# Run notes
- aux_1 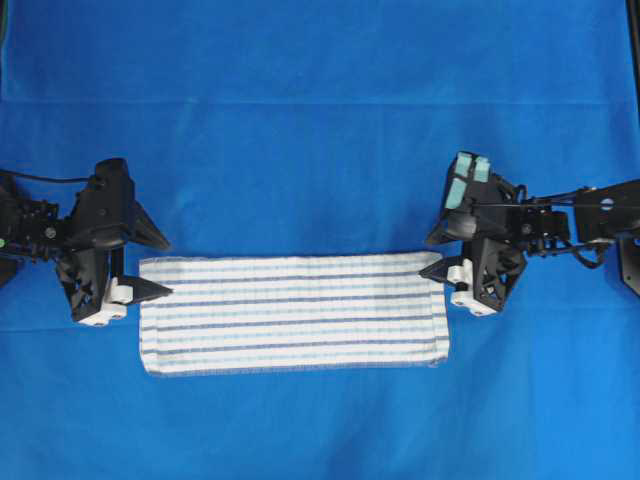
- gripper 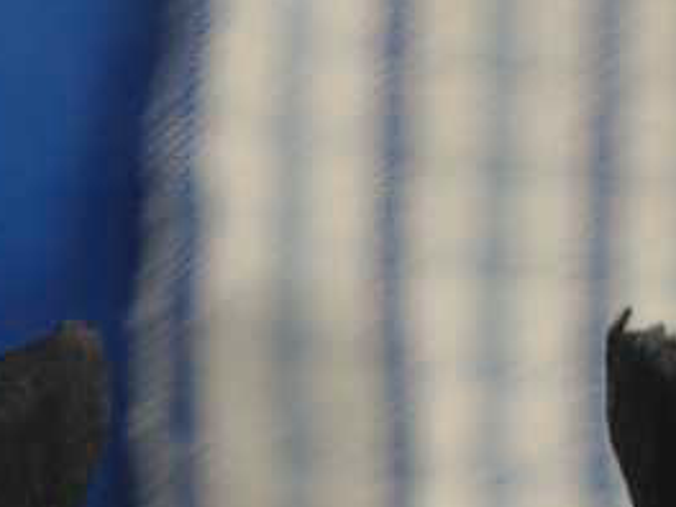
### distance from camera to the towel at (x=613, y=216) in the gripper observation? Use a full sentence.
The distance between the camera and the towel at (x=613, y=216) in the gripper observation comes out to 21.4 cm.

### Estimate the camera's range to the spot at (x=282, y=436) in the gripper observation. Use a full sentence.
From the lens, the spot at (x=282, y=436) in the gripper observation is about 20.1 cm away.

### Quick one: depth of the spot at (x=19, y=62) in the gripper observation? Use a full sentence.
The depth of the spot at (x=19, y=62) in the gripper observation is 20.3 cm.

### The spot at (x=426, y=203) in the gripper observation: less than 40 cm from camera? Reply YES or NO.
YES

